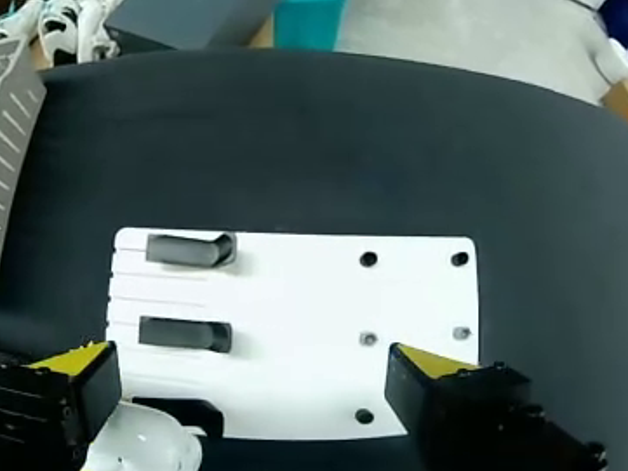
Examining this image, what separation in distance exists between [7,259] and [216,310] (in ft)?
0.70

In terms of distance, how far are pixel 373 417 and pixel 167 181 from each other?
252 millimetres

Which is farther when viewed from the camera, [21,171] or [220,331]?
[21,171]

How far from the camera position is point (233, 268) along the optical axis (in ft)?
0.89

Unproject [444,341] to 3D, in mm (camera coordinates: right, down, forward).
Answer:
(107, 85, 275)

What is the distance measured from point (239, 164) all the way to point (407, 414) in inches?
9.87

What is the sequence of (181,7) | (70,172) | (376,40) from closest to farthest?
(70,172) → (181,7) → (376,40)

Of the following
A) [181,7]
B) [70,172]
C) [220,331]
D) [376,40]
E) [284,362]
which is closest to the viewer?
[220,331]

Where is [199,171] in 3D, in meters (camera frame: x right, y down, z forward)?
(-0.096, -0.054, 0.295)

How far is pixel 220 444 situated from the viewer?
24.3 centimetres

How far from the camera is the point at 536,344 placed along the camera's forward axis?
0.29m

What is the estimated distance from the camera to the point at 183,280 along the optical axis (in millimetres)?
264

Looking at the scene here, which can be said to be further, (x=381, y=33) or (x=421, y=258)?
(x=381, y=33)

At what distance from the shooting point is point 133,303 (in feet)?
0.84

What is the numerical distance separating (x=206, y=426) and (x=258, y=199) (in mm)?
179

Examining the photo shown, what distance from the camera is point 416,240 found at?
293 millimetres

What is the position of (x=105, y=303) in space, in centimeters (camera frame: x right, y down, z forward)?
(-16.6, 5.8, 25.9)

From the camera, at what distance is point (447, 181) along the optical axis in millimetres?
318

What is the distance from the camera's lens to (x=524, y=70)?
1396 mm

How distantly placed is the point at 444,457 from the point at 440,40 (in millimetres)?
1660

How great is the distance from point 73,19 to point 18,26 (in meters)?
0.15

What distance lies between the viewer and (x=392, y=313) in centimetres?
27.6

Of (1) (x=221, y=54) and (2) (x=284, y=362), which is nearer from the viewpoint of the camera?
(2) (x=284, y=362)
